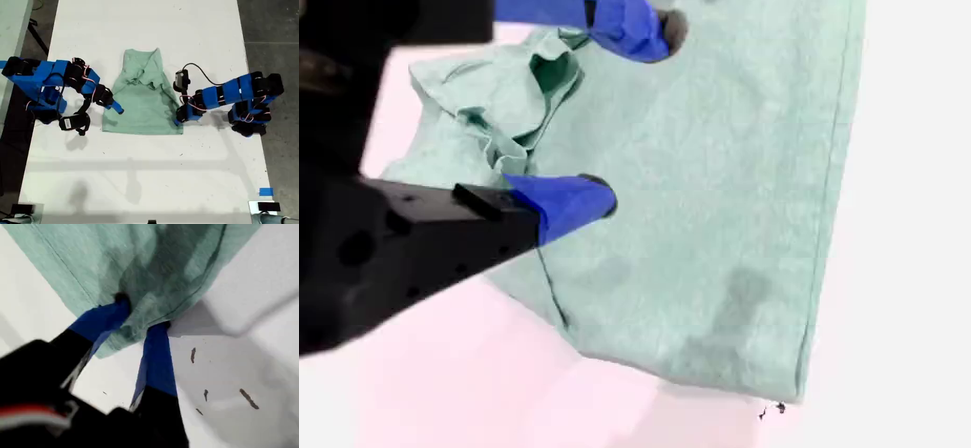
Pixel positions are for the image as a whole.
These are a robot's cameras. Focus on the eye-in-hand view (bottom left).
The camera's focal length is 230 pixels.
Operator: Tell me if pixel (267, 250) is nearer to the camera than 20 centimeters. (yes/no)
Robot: Yes
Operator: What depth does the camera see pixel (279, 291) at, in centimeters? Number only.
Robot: 10.6
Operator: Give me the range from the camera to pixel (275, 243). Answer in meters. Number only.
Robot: 0.097
